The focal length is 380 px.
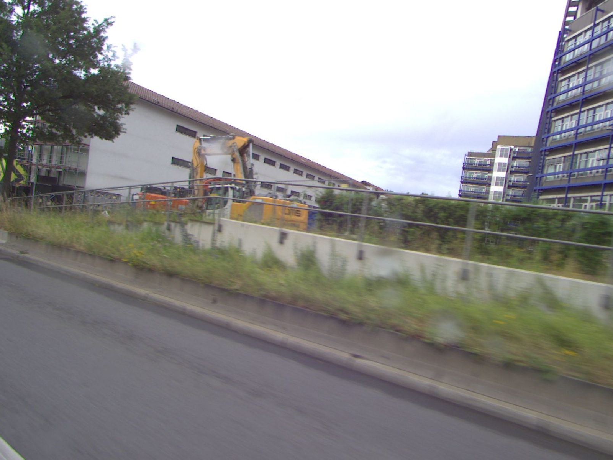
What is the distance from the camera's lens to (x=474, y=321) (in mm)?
4864

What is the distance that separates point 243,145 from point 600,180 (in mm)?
29330

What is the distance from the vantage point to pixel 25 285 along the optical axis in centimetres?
709

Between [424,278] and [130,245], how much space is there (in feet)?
19.9

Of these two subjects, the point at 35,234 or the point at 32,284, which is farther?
the point at 35,234

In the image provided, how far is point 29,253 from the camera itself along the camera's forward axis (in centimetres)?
1044

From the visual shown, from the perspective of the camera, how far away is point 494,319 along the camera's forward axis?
4.65 meters

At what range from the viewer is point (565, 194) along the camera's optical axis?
34175 millimetres

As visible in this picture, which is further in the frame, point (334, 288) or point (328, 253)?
point (328, 253)

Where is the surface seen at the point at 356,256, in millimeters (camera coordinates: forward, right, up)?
(7481, 1009, -514)

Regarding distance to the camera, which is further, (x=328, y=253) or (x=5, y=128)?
(x=5, y=128)

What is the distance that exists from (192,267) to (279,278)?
5.97ft

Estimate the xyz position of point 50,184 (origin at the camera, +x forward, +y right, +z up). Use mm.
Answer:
(32471, -21076, 3612)

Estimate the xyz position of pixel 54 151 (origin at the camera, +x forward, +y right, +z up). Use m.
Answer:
(37.04, -23.60, 7.03)

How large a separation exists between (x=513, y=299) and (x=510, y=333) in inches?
51.3

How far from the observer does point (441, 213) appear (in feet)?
37.6

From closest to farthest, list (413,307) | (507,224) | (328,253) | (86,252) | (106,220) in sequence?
(413,307), (328,253), (86,252), (507,224), (106,220)

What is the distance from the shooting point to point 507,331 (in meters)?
4.72

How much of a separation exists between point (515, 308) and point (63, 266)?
949 centimetres

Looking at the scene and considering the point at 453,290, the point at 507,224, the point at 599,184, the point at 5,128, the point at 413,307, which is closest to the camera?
the point at 413,307

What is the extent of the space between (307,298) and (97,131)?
1409 centimetres

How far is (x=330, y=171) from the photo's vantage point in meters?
76.3

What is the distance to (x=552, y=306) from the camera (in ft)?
18.3
